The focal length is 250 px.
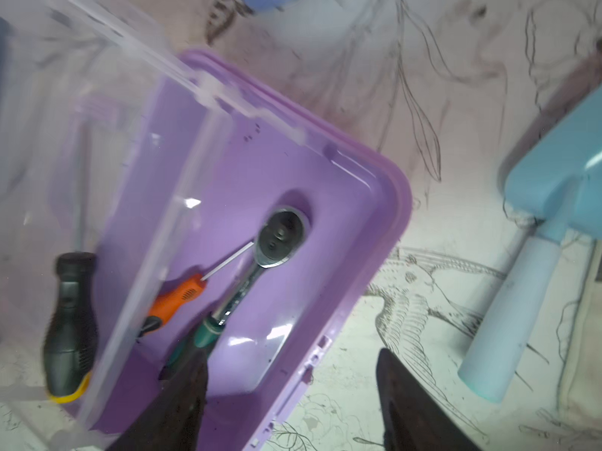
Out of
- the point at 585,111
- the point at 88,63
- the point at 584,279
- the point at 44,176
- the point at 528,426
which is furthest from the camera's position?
the point at 44,176

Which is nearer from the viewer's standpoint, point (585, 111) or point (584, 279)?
point (585, 111)

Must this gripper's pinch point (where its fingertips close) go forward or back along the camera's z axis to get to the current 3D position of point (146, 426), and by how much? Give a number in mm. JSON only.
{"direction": "back", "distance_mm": 34}

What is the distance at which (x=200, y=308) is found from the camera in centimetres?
23.9

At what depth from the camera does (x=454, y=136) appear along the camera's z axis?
180 millimetres

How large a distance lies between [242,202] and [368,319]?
0.14 m

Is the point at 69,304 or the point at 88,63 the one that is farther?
the point at 88,63

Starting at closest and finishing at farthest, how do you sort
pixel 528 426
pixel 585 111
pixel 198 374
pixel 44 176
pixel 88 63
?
pixel 198 374 < pixel 585 111 < pixel 528 426 < pixel 88 63 < pixel 44 176

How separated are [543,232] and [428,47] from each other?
13.5cm

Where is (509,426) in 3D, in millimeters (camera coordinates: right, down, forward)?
(154, 139, 197)

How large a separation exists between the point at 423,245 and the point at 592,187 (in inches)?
3.78

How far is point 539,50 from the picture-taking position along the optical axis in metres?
0.17

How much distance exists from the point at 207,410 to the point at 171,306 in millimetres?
105

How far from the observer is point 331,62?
0.19 metres

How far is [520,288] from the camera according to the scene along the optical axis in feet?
0.54

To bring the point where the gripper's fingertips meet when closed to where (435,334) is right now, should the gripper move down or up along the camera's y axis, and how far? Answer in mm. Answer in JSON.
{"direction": "down", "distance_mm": 29}

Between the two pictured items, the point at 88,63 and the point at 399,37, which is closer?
the point at 399,37

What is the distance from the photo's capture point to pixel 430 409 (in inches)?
2.71

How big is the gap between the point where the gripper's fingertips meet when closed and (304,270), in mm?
119

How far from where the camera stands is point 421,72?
17.9 centimetres

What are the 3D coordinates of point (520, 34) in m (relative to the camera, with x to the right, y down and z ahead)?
(0.140, -0.113, 0.166)

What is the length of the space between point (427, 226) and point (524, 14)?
0.14 metres

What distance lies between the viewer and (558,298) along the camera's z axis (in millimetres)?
178

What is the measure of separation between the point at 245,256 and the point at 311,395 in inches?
5.09

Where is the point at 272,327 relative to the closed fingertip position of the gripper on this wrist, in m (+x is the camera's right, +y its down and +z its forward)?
(-0.023, 0.036, 0.131)

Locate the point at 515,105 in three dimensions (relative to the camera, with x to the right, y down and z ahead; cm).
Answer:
(14.0, -7.4, 17.1)

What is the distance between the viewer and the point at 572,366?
0.18m
